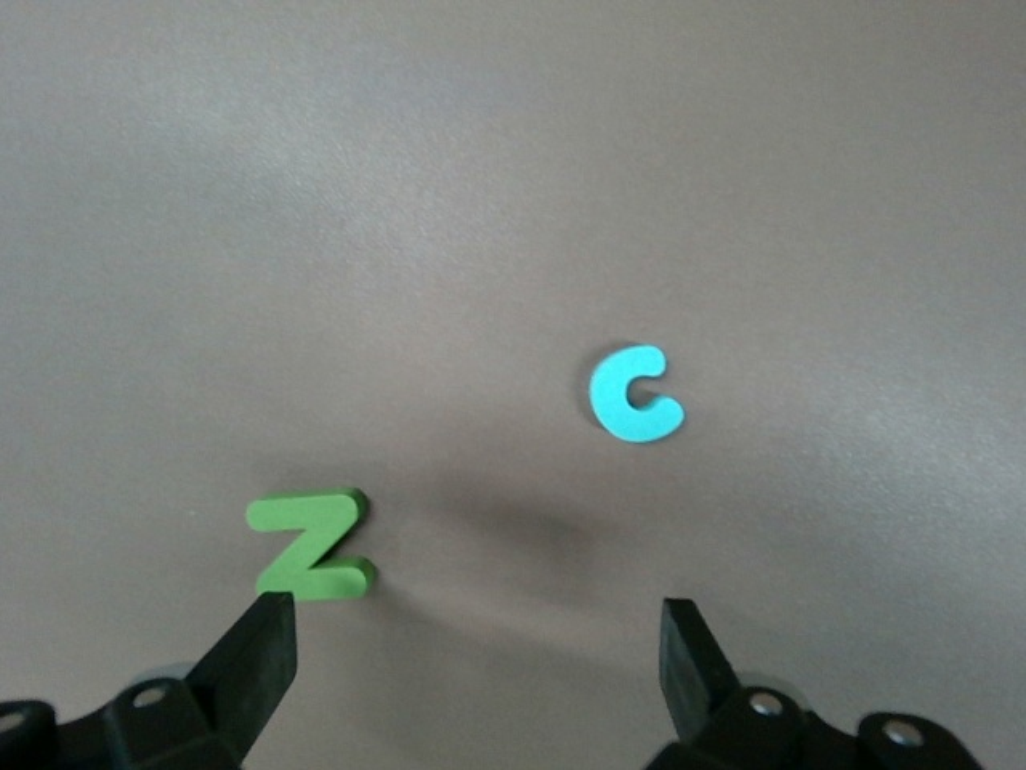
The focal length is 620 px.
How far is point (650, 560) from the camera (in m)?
0.17
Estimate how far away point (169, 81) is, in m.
0.17
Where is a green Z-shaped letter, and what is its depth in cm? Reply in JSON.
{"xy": [326, 514], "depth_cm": 17.0}
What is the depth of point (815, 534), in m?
0.17
